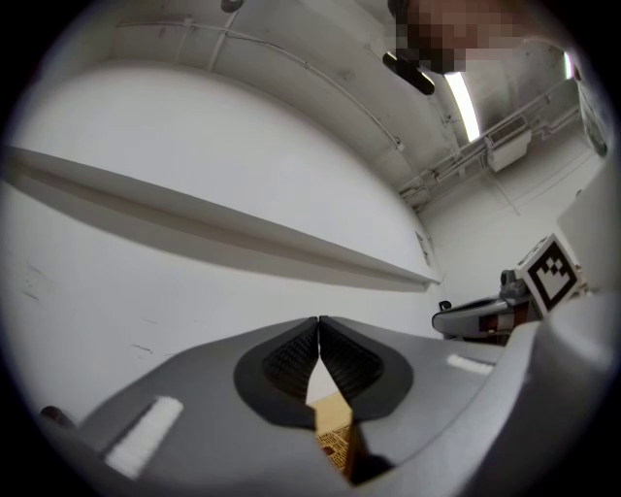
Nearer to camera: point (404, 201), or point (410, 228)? point (410, 228)
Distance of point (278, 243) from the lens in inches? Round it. 27 inches
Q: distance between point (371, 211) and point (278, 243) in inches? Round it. 34 inches
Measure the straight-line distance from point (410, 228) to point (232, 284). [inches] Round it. 89 inches
